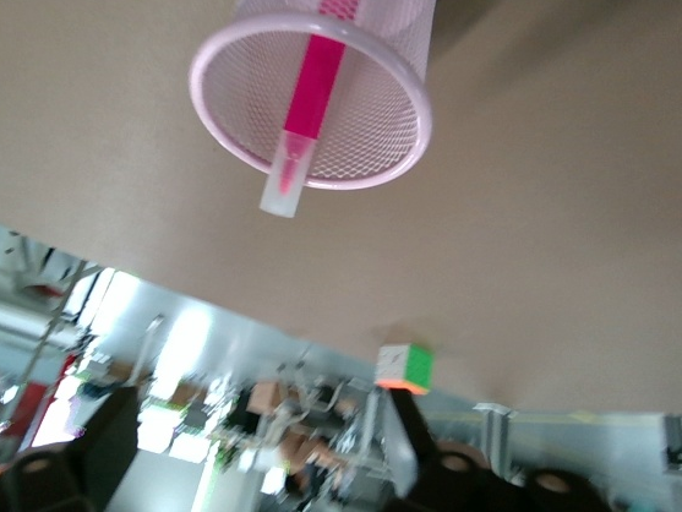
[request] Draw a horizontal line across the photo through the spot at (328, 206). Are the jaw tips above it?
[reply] no
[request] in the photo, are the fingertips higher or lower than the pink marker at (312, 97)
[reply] lower
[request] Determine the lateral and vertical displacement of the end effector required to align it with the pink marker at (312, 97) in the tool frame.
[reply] 18 mm right, 109 mm up
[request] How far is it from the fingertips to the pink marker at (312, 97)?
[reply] 115 mm
